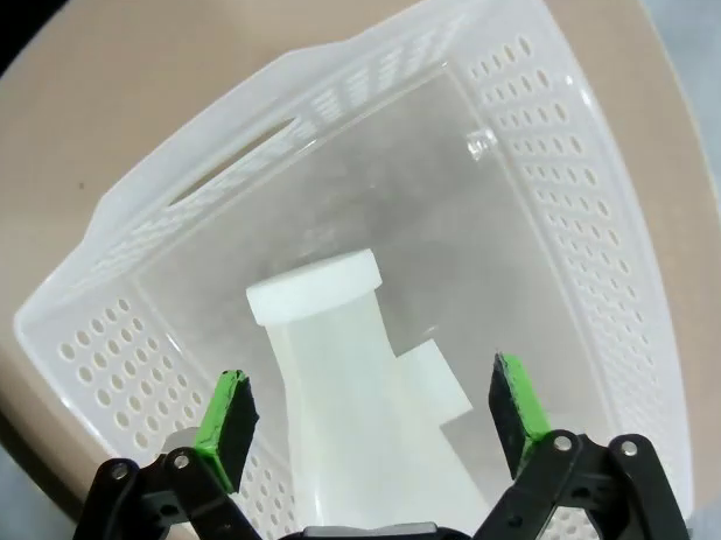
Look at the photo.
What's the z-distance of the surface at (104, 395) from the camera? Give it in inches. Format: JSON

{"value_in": 5.7}

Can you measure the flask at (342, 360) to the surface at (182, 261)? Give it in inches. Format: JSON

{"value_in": 3.8}

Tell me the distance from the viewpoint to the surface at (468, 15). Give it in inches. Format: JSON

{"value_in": 4.4}

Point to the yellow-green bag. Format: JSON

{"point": null}

